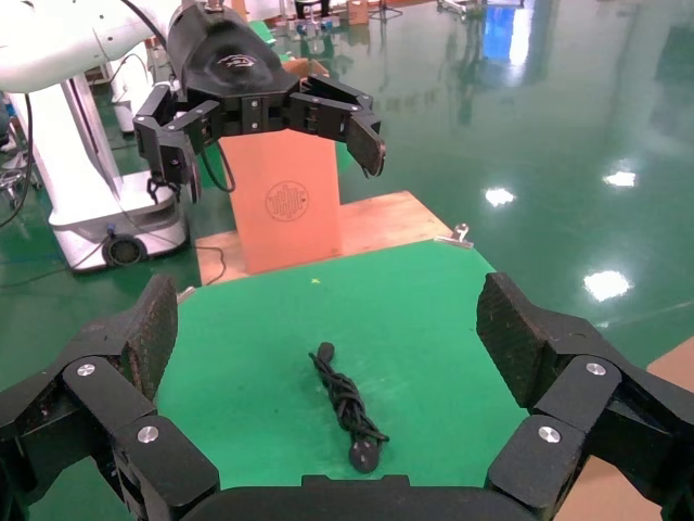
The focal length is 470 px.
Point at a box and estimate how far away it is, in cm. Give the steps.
Pixel: (282, 162)
Edge pixels: (232, 207), (337, 187)
Apparent size = √((337 − 232)² + (207 − 187)²) = 107 px
True size ≈ 34.9 cm
Depth = focal length × true size / apparent size = 470 × 34.9 / 107 = 153.3 cm
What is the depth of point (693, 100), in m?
2.422
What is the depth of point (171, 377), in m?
0.664
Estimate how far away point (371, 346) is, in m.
0.670
